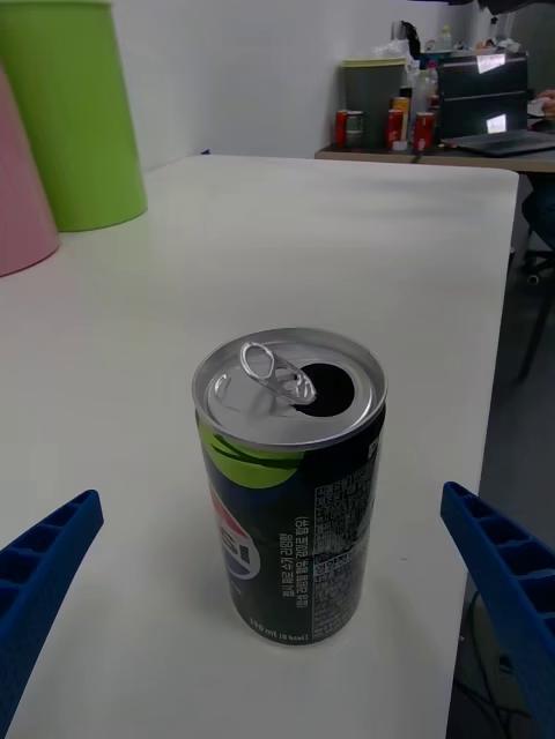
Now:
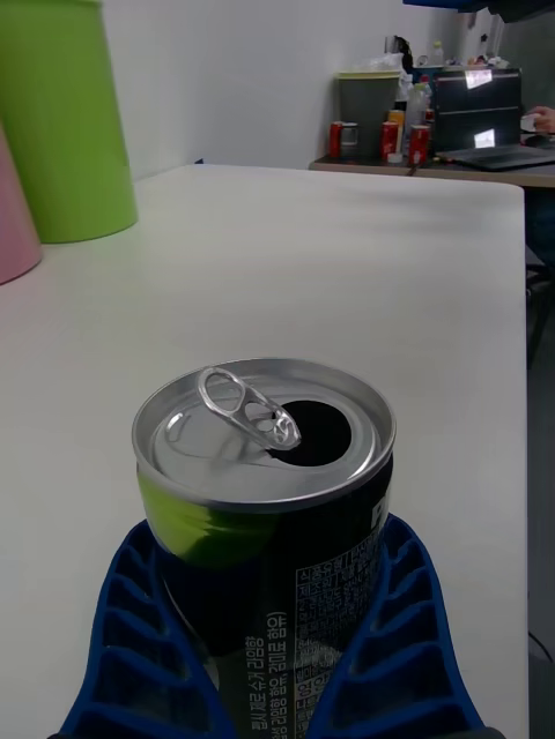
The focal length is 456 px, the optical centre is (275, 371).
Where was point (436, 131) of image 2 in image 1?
[441, 117]
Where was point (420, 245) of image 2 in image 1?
[413, 229]
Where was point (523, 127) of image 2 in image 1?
[530, 112]
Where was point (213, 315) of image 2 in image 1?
[217, 295]
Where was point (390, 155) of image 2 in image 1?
[395, 142]
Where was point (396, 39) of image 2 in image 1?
[403, 25]
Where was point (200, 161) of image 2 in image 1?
[206, 151]
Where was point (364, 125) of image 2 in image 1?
[370, 113]
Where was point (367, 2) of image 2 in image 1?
out of view
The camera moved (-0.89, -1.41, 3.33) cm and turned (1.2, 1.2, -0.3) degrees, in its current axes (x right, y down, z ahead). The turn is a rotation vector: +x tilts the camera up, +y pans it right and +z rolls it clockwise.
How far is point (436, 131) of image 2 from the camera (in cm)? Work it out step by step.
Same point in image 1: (441, 117)
Lens distortion: small
Corrected for the turn = (441, 117) rotated by (-1.2, -1.2, 0.3) degrees = (430, 132)
Parallax in x = 430 − 436 = -6 px, too small to triangulate
Estimated depth ≈ 143.2 cm
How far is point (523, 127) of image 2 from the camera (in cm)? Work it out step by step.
Same point in image 1: (530, 112)
Lens distortion: small
Corrected for the turn = (530, 112) rotated by (-1.2, -1.2, 0.3) degrees = (516, 129)
Parallax in x = 516 − 523 = -7 px, too small to triangulate
Estimated depth ≈ 177.2 cm
